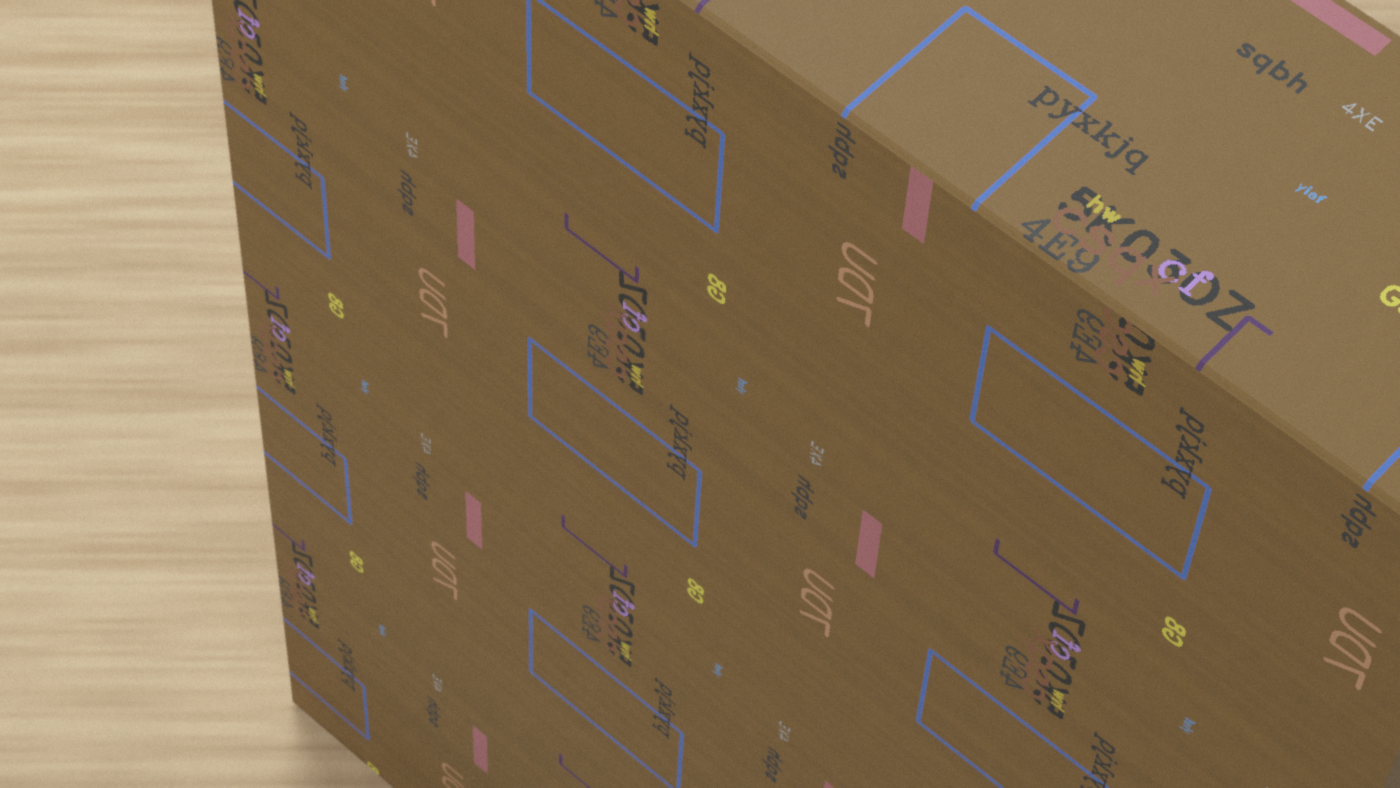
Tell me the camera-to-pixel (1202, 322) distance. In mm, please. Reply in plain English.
From where the picture was taken, pixel (1202, 322) is about 404 millimetres away.
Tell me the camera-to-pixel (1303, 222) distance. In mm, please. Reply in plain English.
From where the picture was taken, pixel (1303, 222) is about 413 millimetres away.
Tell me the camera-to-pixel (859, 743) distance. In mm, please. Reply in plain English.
From where the picture was taken, pixel (859, 743) is about 524 millimetres away.
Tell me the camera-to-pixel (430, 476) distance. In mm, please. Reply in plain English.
From where the picture was taken, pixel (430, 476) is about 575 millimetres away.
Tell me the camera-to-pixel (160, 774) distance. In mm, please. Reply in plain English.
From where the picture was taken, pixel (160, 774) is about 683 millimetres away.
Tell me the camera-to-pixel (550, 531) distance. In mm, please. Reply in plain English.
From where the picture was taken, pixel (550, 531) is about 555 millimetres away.
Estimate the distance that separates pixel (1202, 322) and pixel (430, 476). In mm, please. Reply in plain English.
distance from pixel (1202, 322) to pixel (430, 476) is roughly 200 millimetres
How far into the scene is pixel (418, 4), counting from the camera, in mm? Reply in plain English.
Along the camera's viewing axis, pixel (418, 4) is 477 millimetres out.
